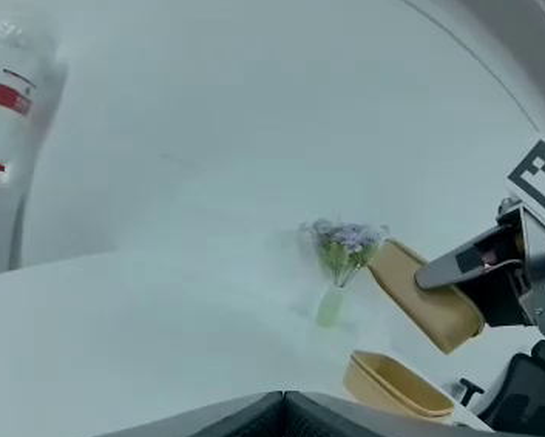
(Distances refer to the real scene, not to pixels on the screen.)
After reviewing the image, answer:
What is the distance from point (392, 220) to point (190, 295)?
0.691 metres

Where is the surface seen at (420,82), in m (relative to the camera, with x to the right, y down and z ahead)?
(0.585, -0.587, 0.842)

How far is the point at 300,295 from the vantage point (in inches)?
27.86

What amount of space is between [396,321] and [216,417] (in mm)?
895

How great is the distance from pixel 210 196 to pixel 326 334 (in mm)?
514

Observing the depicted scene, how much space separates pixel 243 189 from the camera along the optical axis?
2.323ft

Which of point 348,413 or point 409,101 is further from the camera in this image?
point 409,101

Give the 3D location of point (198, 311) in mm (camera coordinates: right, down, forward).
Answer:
(-148, 177, 422)

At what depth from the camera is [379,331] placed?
2.046 feet

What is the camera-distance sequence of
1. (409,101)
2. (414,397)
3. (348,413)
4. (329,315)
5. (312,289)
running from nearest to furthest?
(348,413)
(414,397)
(329,315)
(312,289)
(409,101)

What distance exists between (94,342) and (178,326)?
139 mm

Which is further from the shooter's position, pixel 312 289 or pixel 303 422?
pixel 312 289

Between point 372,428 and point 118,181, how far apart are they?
811 mm

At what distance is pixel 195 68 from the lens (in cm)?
71.9

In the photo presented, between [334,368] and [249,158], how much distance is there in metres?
0.606

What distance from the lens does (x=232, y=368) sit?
0.265m

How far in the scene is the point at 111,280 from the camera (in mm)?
401

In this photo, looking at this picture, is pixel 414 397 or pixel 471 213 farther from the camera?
pixel 471 213

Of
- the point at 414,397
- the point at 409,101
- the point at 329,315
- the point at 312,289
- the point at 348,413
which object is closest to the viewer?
the point at 348,413

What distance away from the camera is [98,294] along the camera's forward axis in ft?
1.059

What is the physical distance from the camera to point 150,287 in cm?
44.5

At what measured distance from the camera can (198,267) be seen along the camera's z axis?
672 millimetres

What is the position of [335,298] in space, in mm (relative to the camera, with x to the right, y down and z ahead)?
(188, 232, 643)
